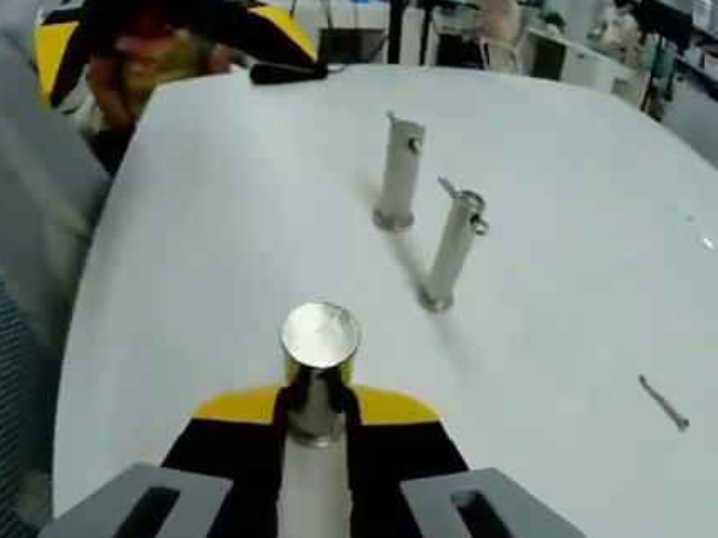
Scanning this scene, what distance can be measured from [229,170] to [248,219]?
6.6 centimetres

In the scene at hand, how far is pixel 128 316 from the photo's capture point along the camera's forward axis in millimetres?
149

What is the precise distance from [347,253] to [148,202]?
0.475 feet

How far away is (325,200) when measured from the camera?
234 mm

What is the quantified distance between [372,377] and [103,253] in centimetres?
17.2

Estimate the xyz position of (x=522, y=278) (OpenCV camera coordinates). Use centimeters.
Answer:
(9.9, 0.7, 20.0)

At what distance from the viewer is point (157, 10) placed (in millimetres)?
142

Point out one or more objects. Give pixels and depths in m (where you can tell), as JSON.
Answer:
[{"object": "counter", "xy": [555, 158], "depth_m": 0.333}, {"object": "loose cotter pin", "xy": [665, 404]}]

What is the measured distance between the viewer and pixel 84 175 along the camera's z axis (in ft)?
0.657

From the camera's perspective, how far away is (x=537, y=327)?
0.175 meters

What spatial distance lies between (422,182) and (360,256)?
0.100 metres

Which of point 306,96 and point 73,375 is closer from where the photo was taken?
point 73,375

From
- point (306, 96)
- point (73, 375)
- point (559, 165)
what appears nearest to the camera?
point (73, 375)

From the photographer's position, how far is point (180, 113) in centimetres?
33.2

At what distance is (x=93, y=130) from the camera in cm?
79.7

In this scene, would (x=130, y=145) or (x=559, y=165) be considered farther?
(x=559, y=165)

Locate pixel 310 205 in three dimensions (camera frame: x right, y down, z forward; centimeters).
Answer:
(-3.1, -4.1, 22.8)

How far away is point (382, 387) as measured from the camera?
145 millimetres
